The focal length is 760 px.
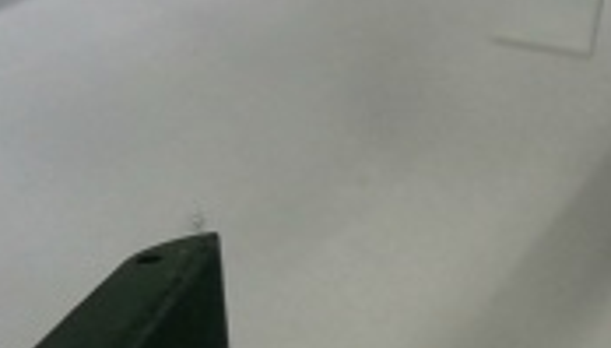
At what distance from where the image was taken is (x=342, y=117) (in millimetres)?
247

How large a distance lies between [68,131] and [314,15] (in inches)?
3.93

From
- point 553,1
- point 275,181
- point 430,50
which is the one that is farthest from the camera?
point 553,1

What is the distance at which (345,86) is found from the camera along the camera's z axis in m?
0.26

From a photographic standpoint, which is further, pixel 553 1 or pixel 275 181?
pixel 553 1

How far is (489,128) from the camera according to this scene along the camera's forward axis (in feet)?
0.81

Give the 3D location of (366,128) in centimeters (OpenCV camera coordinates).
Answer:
(2.0, -1.4, 24.4)

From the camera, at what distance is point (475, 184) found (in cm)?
22.9

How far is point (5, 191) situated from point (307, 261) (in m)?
0.08

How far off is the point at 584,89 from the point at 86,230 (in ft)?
0.57

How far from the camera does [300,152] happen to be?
23.4 centimetres

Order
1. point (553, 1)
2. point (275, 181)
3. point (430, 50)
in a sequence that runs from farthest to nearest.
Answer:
point (553, 1) → point (430, 50) → point (275, 181)

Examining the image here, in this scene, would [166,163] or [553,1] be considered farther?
[553,1]

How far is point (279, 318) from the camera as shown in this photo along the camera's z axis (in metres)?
0.19

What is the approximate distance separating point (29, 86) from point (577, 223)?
0.559 feet

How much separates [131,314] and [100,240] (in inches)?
5.15

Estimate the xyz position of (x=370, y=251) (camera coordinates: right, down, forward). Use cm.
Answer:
(1.8, 2.1, 20.7)

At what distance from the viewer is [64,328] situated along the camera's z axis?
78 mm

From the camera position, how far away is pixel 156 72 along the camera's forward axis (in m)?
0.26

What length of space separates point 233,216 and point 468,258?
0.07 m

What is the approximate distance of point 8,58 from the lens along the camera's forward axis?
0.845 ft

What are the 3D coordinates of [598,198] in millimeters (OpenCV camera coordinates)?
(92, 7, 228)
